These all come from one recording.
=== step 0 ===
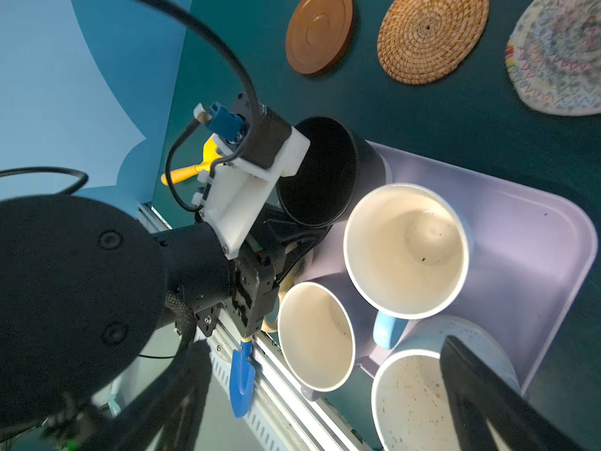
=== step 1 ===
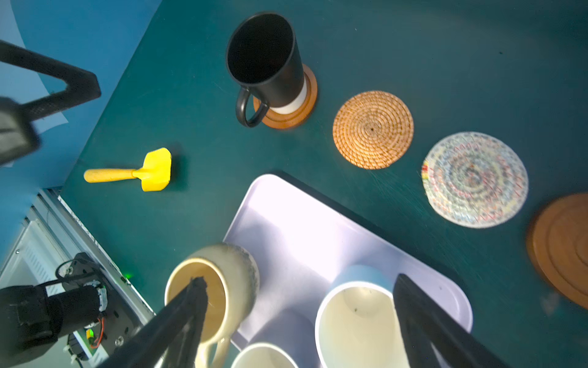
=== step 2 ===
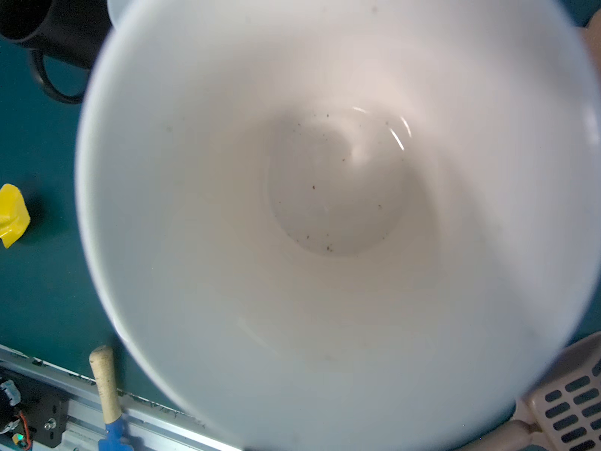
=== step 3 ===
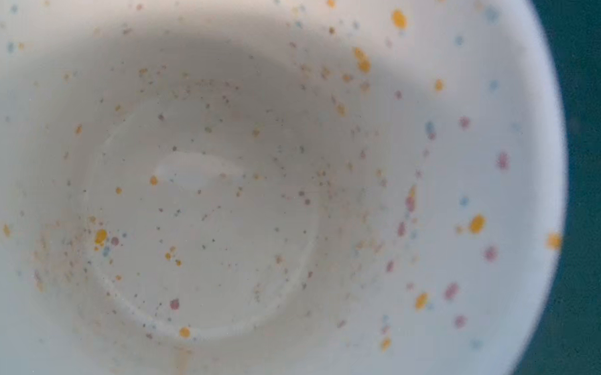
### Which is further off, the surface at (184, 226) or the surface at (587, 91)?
I think the surface at (587, 91).

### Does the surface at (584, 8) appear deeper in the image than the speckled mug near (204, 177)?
Yep

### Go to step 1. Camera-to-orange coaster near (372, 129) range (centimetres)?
Approximately 29.3 cm.

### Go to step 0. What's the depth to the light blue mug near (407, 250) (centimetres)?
The depth is 25.1 cm.

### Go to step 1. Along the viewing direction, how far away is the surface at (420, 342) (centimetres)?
Close to 7.6 cm.

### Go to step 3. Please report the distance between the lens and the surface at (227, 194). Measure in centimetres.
About 13.5 cm from the camera.

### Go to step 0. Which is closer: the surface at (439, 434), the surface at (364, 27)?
the surface at (439, 434)

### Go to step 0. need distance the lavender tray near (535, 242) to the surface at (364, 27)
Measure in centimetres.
That's roughly 27.8 cm.

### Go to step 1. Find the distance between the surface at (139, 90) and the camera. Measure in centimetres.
Roughly 44.9 cm from the viewpoint.

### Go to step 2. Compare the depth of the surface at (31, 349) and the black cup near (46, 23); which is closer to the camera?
I'd say the black cup near (46, 23).

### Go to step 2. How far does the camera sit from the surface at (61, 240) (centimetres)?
Close to 38.0 cm.

